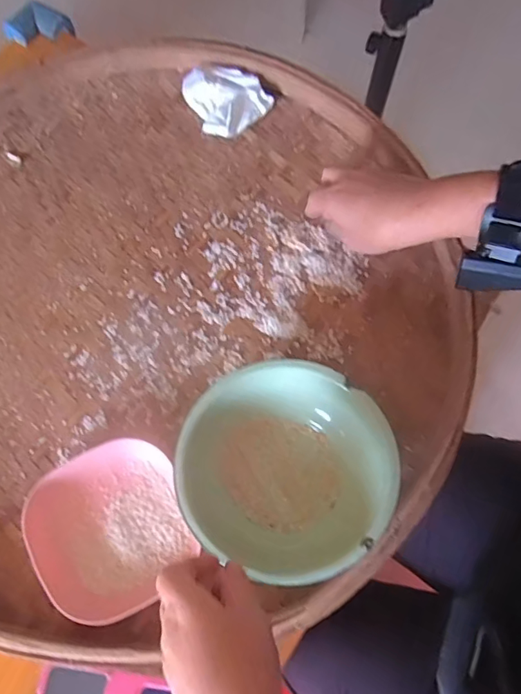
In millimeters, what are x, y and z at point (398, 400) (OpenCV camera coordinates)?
(139, 59, 489)

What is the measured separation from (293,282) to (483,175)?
21.0 cm

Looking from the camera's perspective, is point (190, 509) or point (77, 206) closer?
point (190, 509)

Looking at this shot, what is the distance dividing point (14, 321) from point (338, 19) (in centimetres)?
145.8

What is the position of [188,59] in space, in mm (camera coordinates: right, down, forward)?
(-87, -335, 650)

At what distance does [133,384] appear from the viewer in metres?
0.50

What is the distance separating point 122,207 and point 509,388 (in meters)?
1.12

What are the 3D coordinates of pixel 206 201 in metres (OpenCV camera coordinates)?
(-0.062, -0.158, 0.591)

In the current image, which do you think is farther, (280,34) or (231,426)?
(280,34)

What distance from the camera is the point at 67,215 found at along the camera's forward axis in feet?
1.91

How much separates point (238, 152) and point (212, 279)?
6.72 inches

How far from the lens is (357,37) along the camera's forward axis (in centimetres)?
160.3

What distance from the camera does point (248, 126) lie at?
0.63 m

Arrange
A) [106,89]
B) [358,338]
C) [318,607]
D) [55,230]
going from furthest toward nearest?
[106,89], [55,230], [358,338], [318,607]

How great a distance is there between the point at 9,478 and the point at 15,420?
0.06m

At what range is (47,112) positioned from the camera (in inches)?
25.26

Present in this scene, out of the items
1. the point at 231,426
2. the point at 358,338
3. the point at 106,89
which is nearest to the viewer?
the point at 231,426

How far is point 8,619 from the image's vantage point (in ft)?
1.32

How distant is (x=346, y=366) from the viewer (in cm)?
50.6

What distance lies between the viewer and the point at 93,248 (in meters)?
0.56

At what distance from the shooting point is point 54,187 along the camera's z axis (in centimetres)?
60.0

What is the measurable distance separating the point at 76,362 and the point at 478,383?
1123 mm

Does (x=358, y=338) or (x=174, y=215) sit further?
(x=174, y=215)
